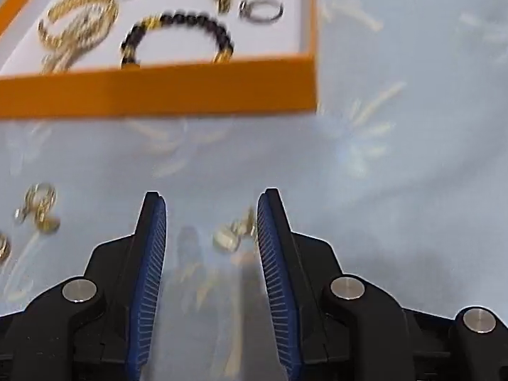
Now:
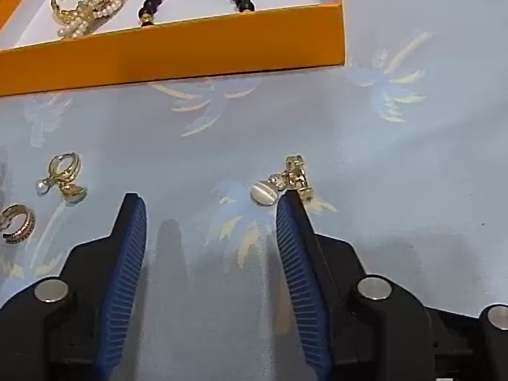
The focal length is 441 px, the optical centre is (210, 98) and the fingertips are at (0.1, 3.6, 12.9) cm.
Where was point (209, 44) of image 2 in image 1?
[186, 85]
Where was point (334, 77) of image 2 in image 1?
[304, 125]
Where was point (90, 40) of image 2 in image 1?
[72, 72]
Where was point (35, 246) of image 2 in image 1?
[9, 273]
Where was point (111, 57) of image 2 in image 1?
[91, 91]
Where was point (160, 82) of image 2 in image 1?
[137, 119]
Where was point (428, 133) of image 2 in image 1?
[394, 189]
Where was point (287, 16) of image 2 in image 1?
[259, 66]
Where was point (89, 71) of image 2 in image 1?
[70, 102]
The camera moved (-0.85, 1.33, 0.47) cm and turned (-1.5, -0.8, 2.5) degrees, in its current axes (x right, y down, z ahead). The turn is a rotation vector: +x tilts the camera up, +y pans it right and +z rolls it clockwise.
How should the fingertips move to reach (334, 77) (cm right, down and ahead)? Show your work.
Match in image 1: (304, 125)
Lens distortion: small
Corrected for the turn = (304, 125) rotated by (1.5, 0.8, -2.5) degrees = (311, 109)
Parallax in y = 109 - 77 = 32 px
Pixels from centre = 109 - 98 = 11 px
Depth = (focal length · move down - pixels from centre · move ahead) / parallax = (441 · 1.33 - 11 · 0.47) / 32 = (586.53 - 5.17) / 32 = 581.36 / 32 = 18.2 cm
Right of the camera ≈ 5.3 cm
Down from the camera ≈ -0.9 cm
From the fingertips = (right, down, depth) - fingertips = (5.3, -0.9, 18.2) - (0.1, 3.6, 12.9) = (5.2, -4.5, 5.3) cm
Would closing now pinch that exact spot? no
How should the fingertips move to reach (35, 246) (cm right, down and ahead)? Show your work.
Match in image 1: (9, 273)
Lens distortion: too large to triangulate
Depth ≈ 15.7 cm
Right of the camera ≈ -6.9 cm
Down from the camera ≈ 5.8 cm
From the fingertips = (right, down, depth) - fingertips = (-6.9, 5.8, 15.7) - (0.1, 3.6, 12.9) = (-7.0, 2.2, 2.8) cm
Would closing now pinch that exact spot? no
